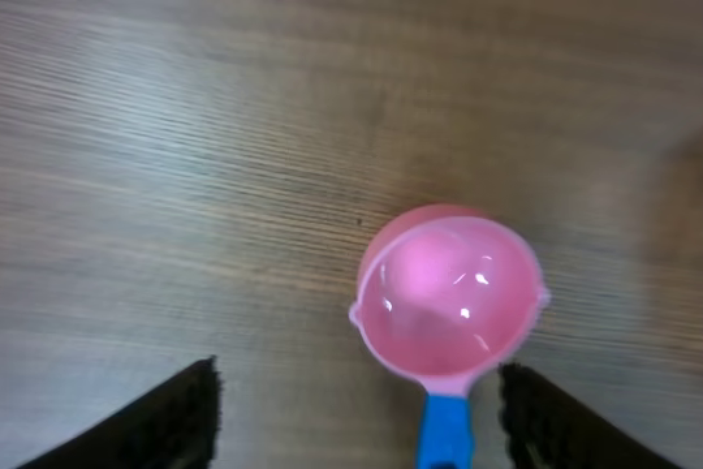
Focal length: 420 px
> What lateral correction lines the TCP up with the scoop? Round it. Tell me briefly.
4 cm to the right, approximately.
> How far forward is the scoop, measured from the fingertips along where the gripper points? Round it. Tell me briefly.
Still 10 cm.
